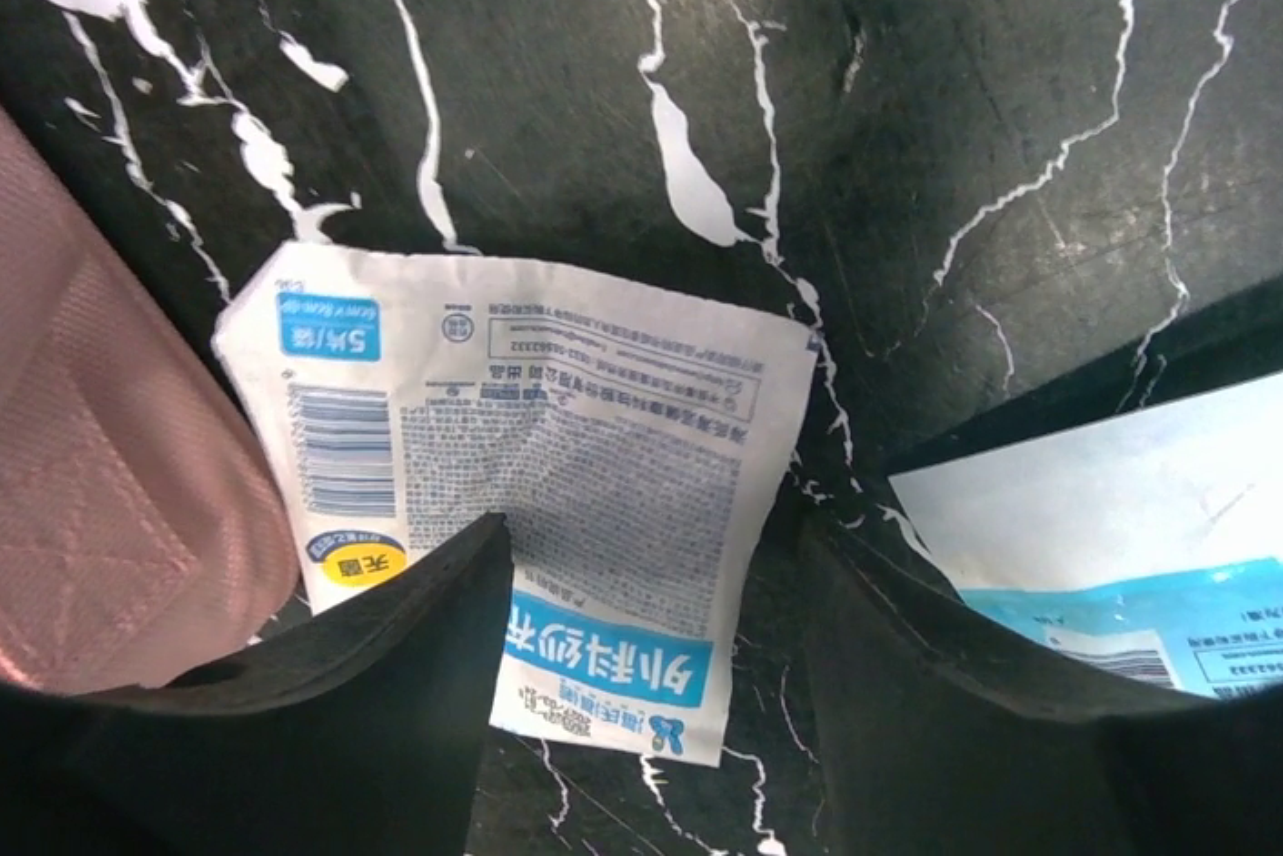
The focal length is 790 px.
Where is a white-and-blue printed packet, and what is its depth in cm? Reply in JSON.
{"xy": [529, 457], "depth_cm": 13.6}
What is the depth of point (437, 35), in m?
0.121
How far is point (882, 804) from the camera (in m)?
0.090
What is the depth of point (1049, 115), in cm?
11.0
